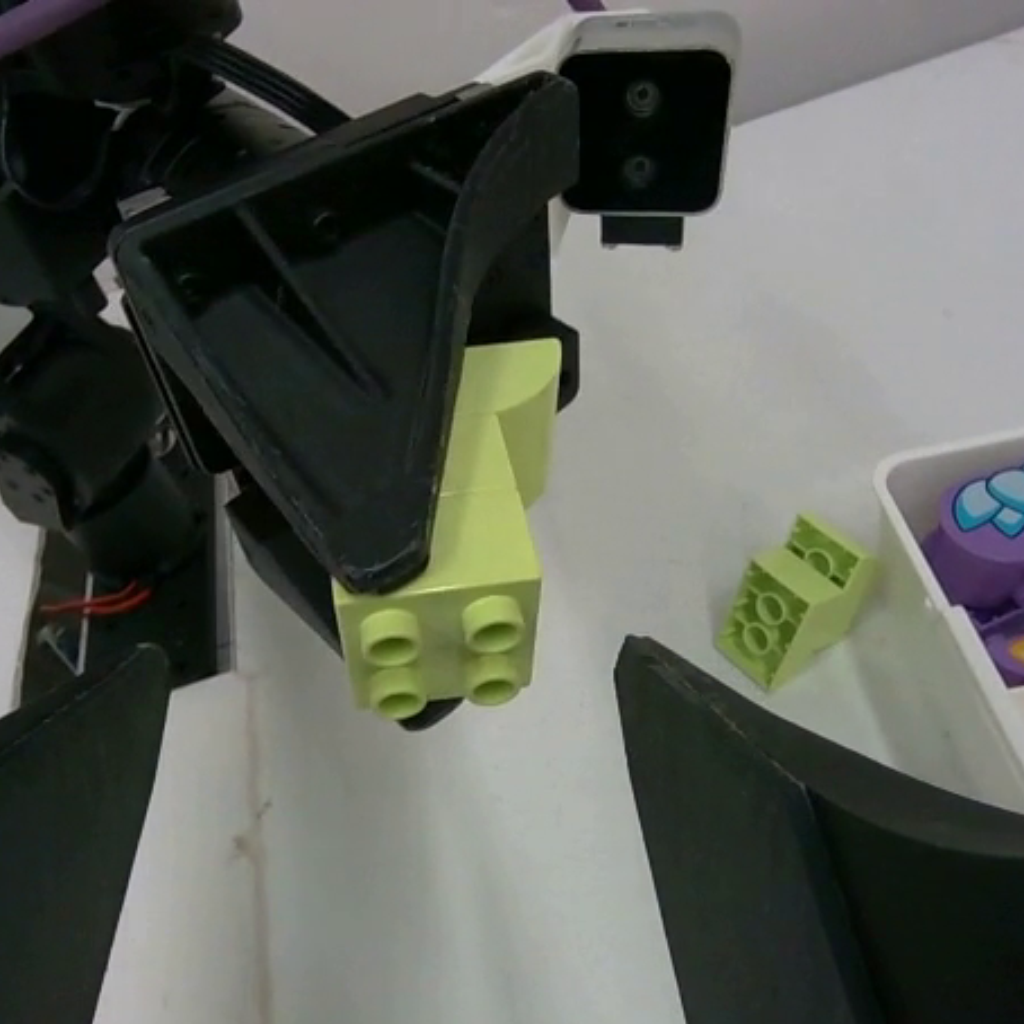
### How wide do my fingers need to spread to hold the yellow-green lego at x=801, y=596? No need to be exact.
Approximately 7 cm

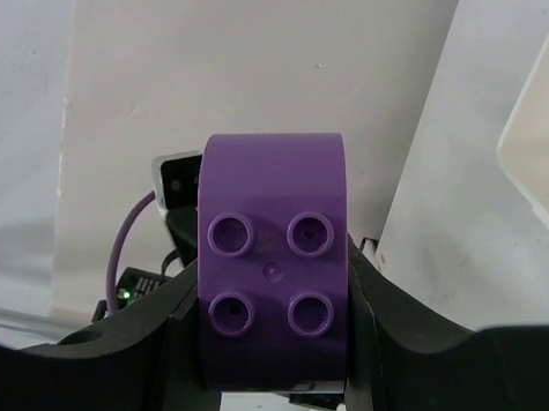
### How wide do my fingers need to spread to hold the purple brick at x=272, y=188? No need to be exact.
Approximately 3 cm

